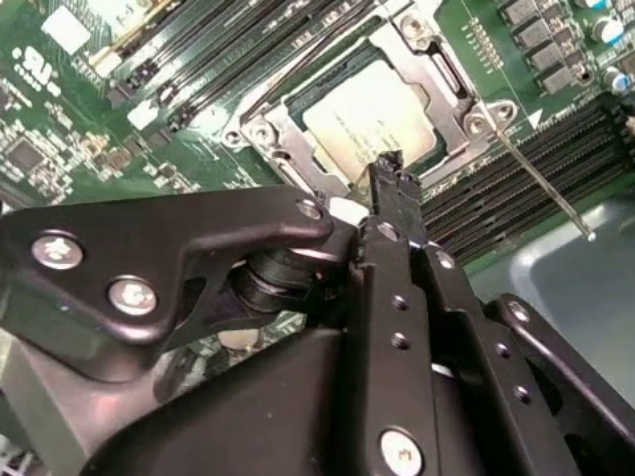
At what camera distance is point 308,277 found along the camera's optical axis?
0.115m

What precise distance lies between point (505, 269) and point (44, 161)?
0.673ft

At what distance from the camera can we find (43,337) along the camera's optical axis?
69 millimetres

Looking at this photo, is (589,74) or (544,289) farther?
(544,289)

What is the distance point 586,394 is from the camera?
0.322 feet

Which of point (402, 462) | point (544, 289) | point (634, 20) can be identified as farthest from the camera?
point (544, 289)

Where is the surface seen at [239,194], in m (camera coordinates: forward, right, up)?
(0.106, -0.015, 0.009)

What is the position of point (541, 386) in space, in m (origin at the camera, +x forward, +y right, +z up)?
(0.105, 0.046, -0.030)

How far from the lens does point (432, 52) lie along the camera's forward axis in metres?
0.190

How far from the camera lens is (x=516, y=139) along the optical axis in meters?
0.210

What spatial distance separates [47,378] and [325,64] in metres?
0.155

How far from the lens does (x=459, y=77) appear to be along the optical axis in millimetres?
190

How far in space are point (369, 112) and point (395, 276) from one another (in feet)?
0.363

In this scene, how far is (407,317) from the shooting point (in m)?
0.091

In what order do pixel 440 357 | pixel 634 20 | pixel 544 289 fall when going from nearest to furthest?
1. pixel 440 357
2. pixel 634 20
3. pixel 544 289

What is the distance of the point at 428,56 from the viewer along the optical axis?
187 millimetres

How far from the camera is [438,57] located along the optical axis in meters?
0.188

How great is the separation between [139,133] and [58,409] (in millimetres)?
166

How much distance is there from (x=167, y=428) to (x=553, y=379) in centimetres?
7.7

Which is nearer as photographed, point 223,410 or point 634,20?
point 223,410

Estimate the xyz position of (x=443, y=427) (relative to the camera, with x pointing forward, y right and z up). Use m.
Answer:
(0.080, 0.019, -0.029)

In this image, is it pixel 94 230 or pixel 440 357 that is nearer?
pixel 94 230
